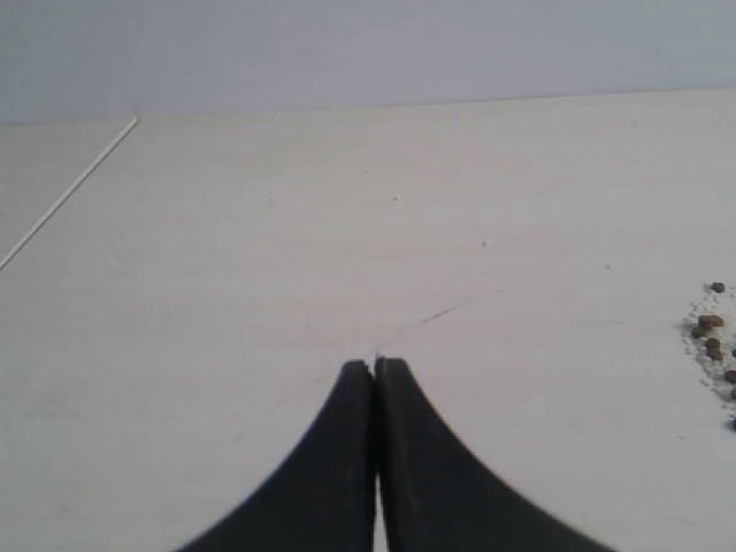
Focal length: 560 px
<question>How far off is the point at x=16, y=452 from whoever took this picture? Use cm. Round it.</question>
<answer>32 centimetres.</answer>
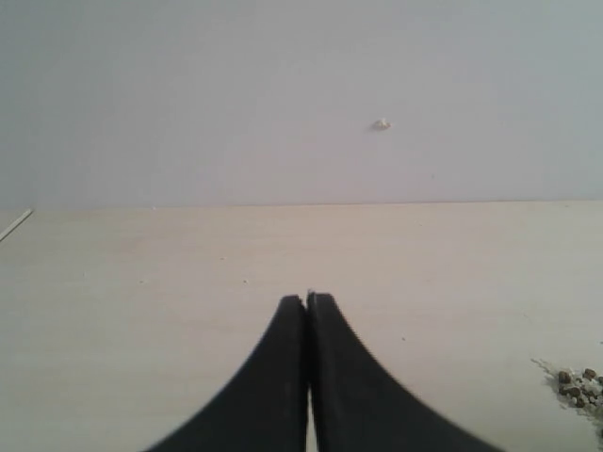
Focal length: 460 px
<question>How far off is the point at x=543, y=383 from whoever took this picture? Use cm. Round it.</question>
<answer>39 centimetres.</answer>
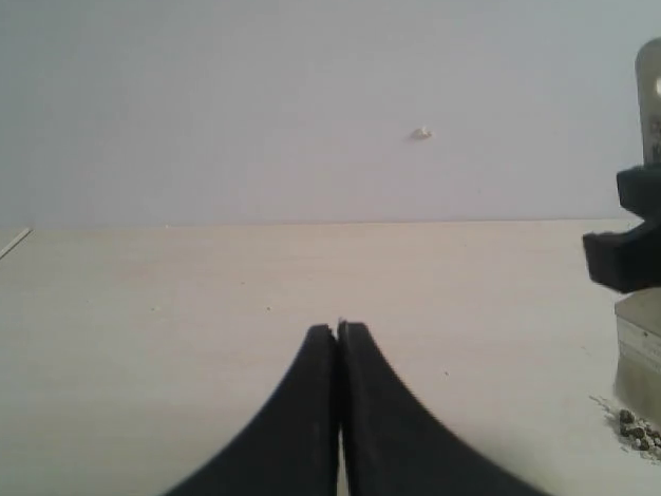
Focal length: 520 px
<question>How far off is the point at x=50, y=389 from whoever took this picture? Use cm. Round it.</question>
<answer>43 centimetres.</answer>
